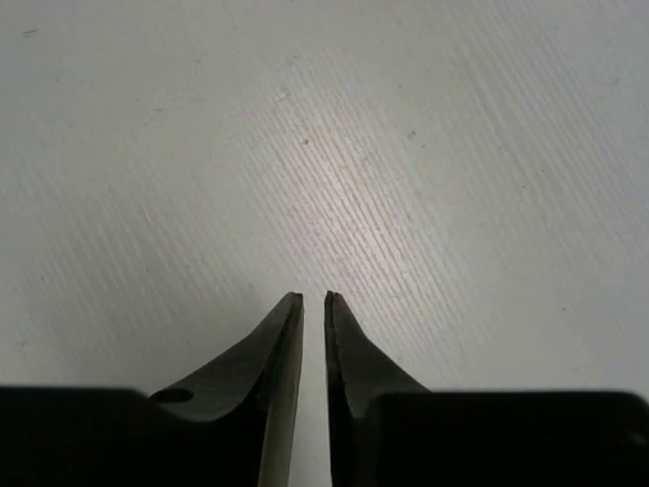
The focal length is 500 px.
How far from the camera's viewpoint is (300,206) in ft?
0.80

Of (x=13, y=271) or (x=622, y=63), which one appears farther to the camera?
(x=622, y=63)

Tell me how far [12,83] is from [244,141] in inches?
4.33

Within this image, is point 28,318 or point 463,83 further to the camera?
point 463,83

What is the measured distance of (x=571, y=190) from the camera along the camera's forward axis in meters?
0.26

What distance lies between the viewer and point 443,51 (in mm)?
256

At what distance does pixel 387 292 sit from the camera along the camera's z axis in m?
0.24

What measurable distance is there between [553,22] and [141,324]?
0.851 ft

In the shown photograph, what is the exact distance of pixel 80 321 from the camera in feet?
0.75

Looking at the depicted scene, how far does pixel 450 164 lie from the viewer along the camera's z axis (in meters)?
0.25

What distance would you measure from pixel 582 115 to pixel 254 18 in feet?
0.58

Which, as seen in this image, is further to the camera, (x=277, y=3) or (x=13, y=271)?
(x=277, y=3)

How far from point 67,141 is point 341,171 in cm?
12.9

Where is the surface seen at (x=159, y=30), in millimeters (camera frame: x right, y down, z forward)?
(-79, -103, 244)

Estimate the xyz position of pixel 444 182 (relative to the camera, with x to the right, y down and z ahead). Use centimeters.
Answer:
(6.0, -3.0, 25.1)

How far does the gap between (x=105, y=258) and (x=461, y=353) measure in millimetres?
175

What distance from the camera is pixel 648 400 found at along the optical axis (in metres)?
0.25

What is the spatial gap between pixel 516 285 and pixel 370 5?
160mm

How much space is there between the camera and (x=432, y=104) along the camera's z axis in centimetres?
25.3

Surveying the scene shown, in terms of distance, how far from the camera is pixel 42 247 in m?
0.23

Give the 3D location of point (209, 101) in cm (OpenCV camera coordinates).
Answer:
(-5.5, -6.8, 24.3)
